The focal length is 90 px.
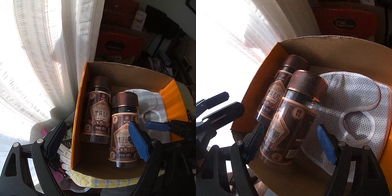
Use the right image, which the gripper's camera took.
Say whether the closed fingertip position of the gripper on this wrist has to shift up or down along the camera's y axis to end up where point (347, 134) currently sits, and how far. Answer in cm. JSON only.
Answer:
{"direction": "down", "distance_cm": 2.4}

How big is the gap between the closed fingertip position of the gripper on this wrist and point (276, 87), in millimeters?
67

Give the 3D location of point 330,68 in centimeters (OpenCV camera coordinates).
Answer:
(9.2, -7.4, 21.5)

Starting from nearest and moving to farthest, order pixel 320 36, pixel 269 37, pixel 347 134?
pixel 347 134 → pixel 320 36 → pixel 269 37

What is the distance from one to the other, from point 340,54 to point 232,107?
215 mm

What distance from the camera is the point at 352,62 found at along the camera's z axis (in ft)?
0.539

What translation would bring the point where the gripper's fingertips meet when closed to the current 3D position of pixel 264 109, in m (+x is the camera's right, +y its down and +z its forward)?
(-0.045, -0.021, 0.019)

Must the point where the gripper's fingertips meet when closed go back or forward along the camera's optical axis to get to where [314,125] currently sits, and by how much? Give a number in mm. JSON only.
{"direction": "forward", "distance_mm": 44}

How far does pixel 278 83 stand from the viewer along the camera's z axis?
0.155 metres

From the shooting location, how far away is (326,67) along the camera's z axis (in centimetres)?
22.8

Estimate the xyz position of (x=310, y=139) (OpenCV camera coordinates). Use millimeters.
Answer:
(32, 81, 168)

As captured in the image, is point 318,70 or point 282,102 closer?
point 282,102

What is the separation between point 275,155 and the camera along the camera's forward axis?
101mm

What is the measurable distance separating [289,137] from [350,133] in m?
0.115

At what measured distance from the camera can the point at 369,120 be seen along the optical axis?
0.127 metres

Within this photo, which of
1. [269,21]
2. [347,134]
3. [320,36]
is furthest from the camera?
[269,21]

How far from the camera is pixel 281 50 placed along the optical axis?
0.662ft

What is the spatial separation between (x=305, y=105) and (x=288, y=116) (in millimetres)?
24

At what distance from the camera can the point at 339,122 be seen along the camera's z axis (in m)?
0.151

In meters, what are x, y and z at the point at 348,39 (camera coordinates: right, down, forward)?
(0.101, -0.108, 0.124)

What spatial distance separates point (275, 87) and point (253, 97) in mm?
62

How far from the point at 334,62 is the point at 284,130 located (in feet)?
0.633

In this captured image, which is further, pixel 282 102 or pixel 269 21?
pixel 269 21

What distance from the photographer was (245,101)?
0.167 m

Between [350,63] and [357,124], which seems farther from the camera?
[350,63]

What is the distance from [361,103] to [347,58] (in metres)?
0.100

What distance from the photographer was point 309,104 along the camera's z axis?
0.108 m
